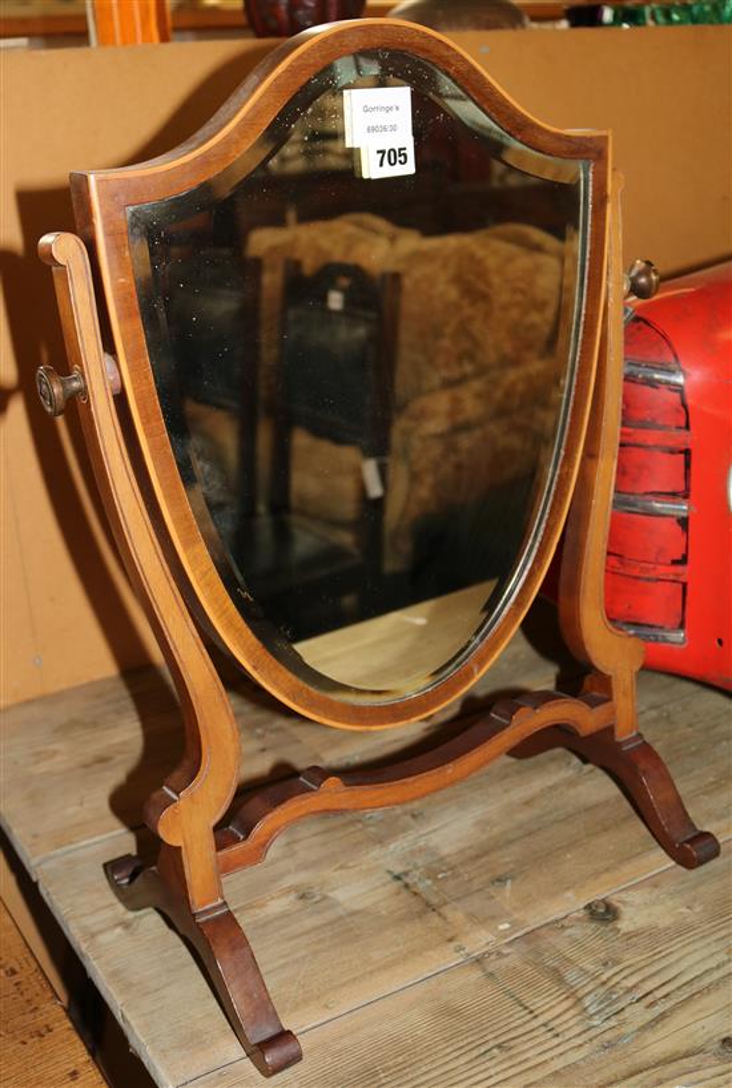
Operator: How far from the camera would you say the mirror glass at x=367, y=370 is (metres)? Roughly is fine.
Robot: 1.19 m.
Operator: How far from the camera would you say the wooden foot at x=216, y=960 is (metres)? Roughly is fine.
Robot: 1.03 m.
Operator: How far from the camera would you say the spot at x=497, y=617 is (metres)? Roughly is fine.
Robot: 1.14 m.
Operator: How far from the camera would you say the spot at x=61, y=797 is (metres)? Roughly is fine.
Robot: 1.26 m.
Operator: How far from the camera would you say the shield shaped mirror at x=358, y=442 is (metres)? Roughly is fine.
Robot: 1.17 m.
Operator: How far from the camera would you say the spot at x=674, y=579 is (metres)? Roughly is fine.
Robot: 1.27 m.
